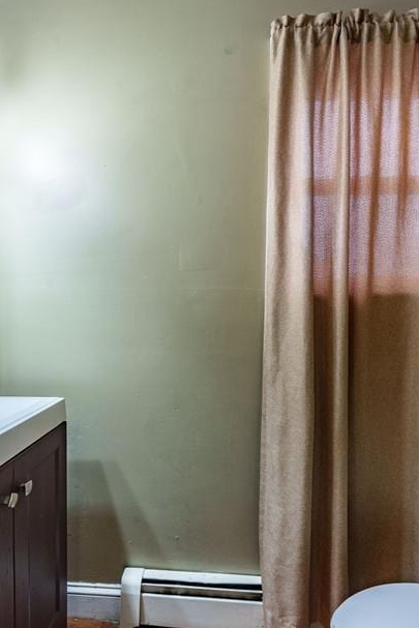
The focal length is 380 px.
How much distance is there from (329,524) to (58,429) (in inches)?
35.8

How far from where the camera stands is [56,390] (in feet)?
4.47

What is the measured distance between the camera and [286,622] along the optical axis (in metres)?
1.19

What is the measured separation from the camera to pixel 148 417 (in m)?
1.35

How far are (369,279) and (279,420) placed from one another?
53cm

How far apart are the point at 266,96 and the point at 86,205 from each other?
0.73 meters

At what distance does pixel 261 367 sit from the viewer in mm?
1337

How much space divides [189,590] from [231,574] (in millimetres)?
153

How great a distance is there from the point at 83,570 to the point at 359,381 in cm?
120

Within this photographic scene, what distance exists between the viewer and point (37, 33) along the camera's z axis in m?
1.35

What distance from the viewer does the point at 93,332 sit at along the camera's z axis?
1.35 metres

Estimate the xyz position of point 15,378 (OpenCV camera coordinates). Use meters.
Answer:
(-0.72, 0.24, 1.36)

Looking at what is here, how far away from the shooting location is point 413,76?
1254mm

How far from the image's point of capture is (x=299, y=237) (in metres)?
1.21

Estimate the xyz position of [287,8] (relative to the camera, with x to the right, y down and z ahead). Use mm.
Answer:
(261, -1035, 1326)

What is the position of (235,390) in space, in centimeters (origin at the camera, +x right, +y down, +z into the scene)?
(9, 27, 134)

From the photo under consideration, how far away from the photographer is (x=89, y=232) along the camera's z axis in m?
1.35

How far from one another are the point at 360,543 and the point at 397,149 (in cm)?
128
